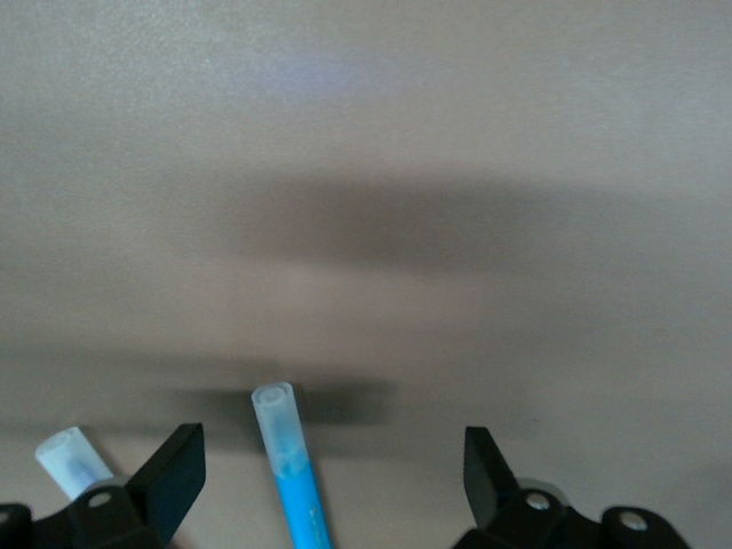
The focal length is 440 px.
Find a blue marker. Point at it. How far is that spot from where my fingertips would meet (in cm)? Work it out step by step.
Where the fingertips would meet: pixel (339, 437), depth ~ 16.4 cm
Blue marker: pixel (292, 475), depth ~ 17.7 cm
Forward = object depth - fingertip depth = 17.7 - 16.4 = 1.3 cm
Right of the fingertips ~ -2.0 cm
Down from the fingertips ~ 2.0 cm
Total distance = sqrt(forward**2 + right**2 + down**2) = sqrt(1.3**2 + (-2.0)**2 + 2.0**2) = 3.1 cm
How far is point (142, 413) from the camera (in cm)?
17.2
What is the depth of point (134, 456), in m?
0.178
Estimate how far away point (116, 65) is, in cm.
13.4
